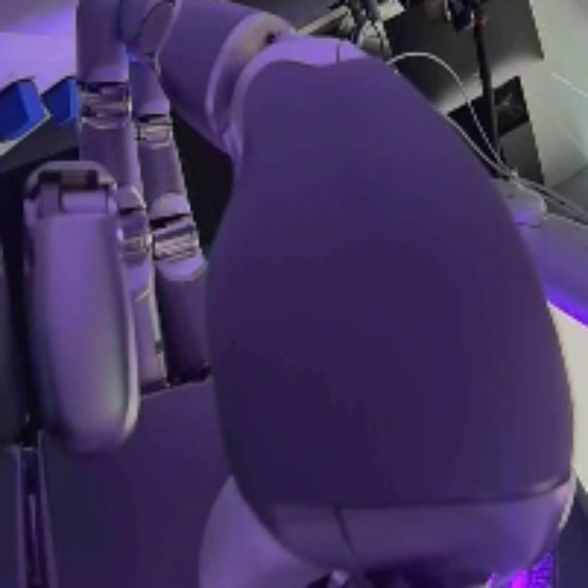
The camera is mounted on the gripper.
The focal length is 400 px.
Query: How much distance separates the camera from the point at 437,24? (Unit: m) Reply in plain English.
Result: 1.262 m or so.
Query: Find the distance between the point at 431,80 and the camera. (Unit: m) Reply in plain English.
Result: It's roughly 1.310 m from the lens.
Query: Give me the depth of the point at 57,95. (Unit: m) Reply in plain English.
Result: The camera is 0.168 m from the point at 57,95.
Query: Which has more distance from the camera: the point at 36,103 or the point at 522,16? Reply in plain English.
Result: My answer is the point at 522,16.
Query: Let me know the depth of the point at 33,27. (Unit: m) Reply in plain English.
Result: Close to 0.102 m.
